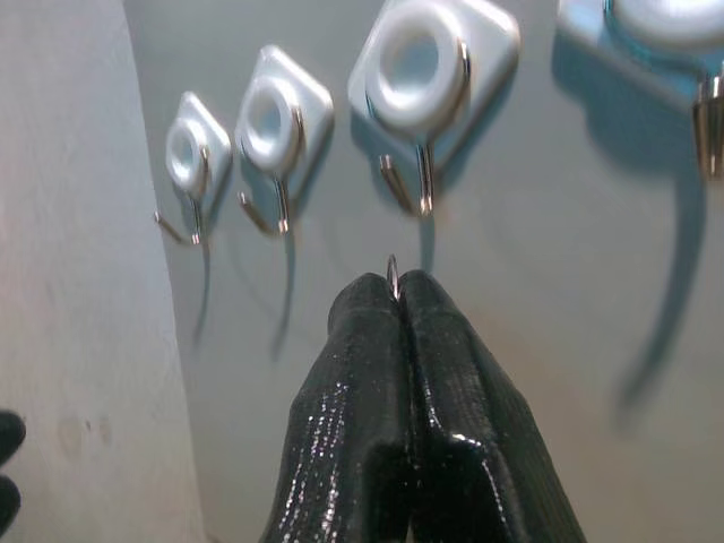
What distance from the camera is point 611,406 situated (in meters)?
0.112

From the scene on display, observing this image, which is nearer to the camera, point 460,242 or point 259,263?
point 460,242

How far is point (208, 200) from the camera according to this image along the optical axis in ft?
0.730

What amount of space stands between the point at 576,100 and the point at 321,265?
0.330 ft

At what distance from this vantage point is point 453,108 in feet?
0.410

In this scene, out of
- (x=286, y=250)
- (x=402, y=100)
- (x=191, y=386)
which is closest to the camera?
(x=402, y=100)

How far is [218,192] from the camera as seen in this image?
216 mm

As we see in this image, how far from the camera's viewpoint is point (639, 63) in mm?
95

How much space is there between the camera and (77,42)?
320 mm

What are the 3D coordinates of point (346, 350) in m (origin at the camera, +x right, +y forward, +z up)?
(-0.002, 0.067, -0.012)

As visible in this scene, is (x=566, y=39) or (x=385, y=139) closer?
(x=566, y=39)

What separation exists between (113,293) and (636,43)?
1.139 ft

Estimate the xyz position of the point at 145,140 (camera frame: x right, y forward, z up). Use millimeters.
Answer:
(-125, 263, 72)

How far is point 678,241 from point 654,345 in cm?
2.4

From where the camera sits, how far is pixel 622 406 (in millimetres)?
110

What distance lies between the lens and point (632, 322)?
0.349 ft

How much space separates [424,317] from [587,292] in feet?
0.191

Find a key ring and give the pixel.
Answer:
(394,269)
